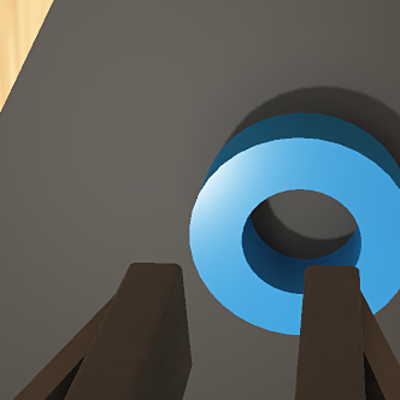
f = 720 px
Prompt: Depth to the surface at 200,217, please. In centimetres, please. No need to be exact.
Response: It's roughly 19 cm from the lens.

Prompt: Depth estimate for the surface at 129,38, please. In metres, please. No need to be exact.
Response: Maybe 0.19 m.

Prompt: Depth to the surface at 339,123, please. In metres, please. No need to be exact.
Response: Depth: 0.19 m.

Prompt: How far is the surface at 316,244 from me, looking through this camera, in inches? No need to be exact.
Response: Depth: 8 in.

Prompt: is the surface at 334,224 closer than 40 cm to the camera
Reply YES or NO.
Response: YES

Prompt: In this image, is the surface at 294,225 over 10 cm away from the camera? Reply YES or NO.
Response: YES

